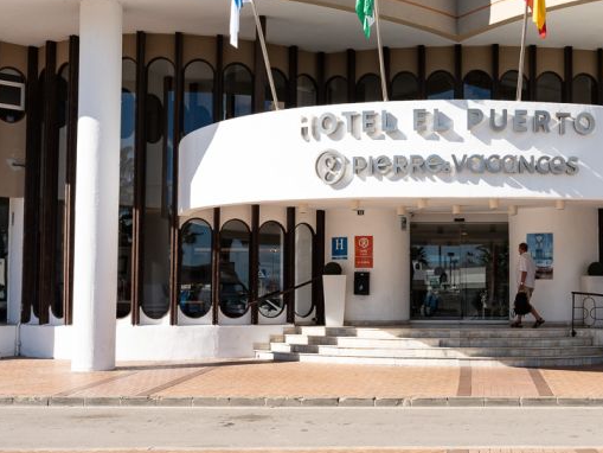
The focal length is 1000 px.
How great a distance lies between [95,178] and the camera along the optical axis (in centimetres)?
1987

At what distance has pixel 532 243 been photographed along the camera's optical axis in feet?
76.7

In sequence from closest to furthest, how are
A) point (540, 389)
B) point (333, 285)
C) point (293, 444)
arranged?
point (293, 444) → point (540, 389) → point (333, 285)

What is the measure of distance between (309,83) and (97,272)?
766 centimetres

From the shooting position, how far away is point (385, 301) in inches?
943

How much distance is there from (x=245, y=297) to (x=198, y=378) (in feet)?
17.4

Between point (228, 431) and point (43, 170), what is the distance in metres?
14.2

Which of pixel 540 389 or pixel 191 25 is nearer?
pixel 540 389

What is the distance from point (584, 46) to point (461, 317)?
725 centimetres

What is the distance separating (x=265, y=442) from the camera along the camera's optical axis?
35.8 feet

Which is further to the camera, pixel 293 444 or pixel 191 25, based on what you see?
pixel 191 25

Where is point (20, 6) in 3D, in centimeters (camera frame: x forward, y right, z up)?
(2167, -560, 446)

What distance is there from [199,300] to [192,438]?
37.6 ft

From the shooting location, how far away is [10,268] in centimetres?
2597

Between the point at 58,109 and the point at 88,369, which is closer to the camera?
the point at 88,369

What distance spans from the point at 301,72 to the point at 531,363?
30.6 ft

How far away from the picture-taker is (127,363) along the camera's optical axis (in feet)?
70.4

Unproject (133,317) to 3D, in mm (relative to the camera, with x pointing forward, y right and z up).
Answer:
(22471, -3568, -1976)

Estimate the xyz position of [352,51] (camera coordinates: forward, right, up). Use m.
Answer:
(24.32, 1.26, 4.21)

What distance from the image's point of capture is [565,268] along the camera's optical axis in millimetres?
23121

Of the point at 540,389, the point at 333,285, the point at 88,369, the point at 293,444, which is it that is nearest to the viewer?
the point at 293,444

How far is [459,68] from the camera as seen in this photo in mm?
23803

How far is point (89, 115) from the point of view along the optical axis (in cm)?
2002
